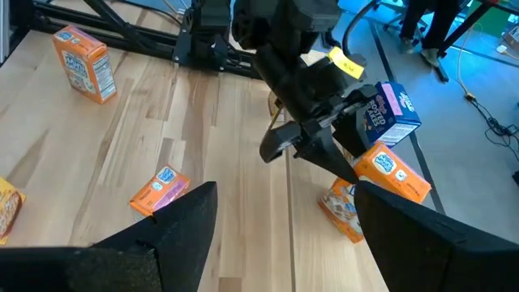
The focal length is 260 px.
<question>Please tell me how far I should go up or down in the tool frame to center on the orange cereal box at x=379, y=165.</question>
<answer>For the arm to point straight at the orange cereal box at x=379, y=165, its up/down shift in the gripper frame is 6.1 cm down.</answer>
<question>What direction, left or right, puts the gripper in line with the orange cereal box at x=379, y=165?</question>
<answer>The side of the gripper that the orange cereal box at x=379, y=165 is on is the right.</answer>
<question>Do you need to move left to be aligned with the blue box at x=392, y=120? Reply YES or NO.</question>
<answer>NO</answer>
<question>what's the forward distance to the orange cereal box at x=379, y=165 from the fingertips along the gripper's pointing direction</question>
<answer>Counting only the direction the gripper points, the orange cereal box at x=379, y=165 is ahead of the jaw tips by 15.8 cm.</answer>
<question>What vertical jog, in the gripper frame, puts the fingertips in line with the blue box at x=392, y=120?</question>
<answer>The TCP, moving up or down in the gripper frame to center on the blue box at x=392, y=120, needs to go 3.3 cm down.</answer>
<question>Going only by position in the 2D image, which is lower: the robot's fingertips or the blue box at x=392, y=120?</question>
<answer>In the 2D image, the robot's fingertips appear lower than the blue box at x=392, y=120.</answer>
